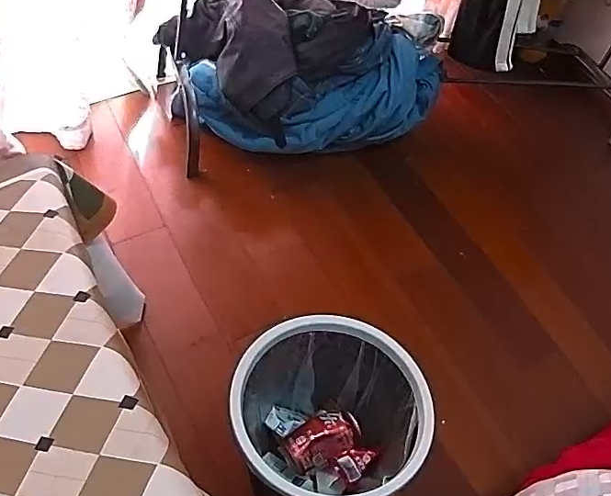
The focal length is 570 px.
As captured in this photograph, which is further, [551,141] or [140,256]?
[551,141]

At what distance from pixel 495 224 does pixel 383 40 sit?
0.496m

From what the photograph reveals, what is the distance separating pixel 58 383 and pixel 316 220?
799mm

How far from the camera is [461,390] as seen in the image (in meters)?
0.984

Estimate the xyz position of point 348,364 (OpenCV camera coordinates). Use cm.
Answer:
(5.8, 15.8, 75.9)

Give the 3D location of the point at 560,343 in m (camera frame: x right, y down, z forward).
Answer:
(0.530, 0.191, 1.087)

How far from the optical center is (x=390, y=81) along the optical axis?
1.204 metres

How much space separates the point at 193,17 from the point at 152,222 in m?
0.493

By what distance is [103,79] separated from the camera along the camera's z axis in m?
1.297

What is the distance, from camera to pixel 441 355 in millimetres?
1028

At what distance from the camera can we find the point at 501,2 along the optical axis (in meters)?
1.092

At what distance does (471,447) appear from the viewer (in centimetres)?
91.5

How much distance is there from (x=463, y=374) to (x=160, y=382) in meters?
0.550

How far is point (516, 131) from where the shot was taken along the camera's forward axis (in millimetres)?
1542

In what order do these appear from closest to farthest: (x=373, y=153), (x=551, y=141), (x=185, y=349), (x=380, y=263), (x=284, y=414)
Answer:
(x=284, y=414) → (x=185, y=349) → (x=380, y=263) → (x=373, y=153) → (x=551, y=141)

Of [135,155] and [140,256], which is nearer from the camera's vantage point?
[140,256]

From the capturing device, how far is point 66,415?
1.411 feet
